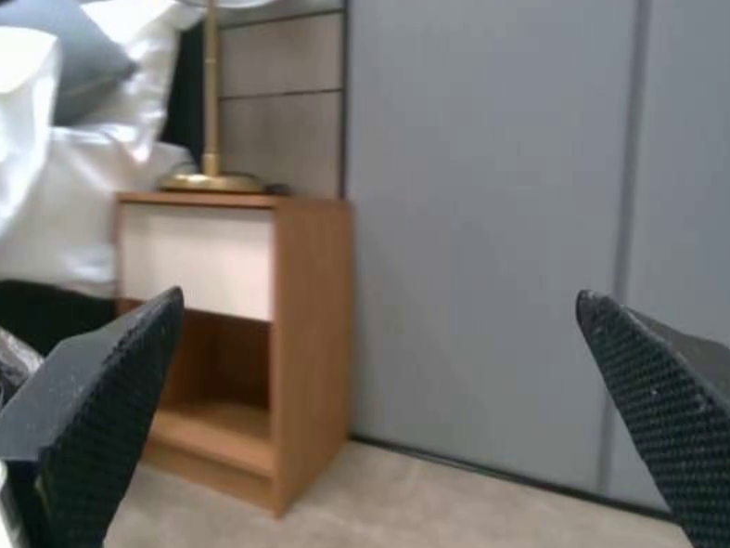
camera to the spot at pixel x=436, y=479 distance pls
I'd say 94.9 cm.
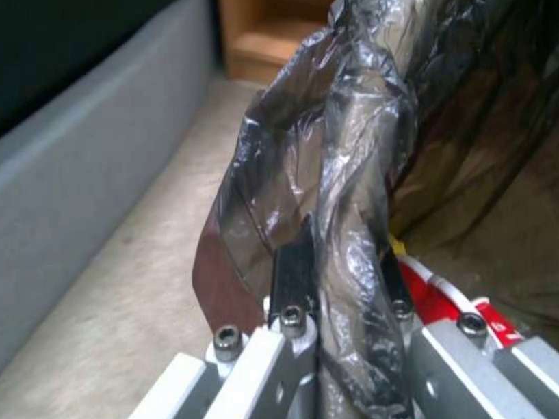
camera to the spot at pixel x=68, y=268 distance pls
I'd say 49.4 cm.
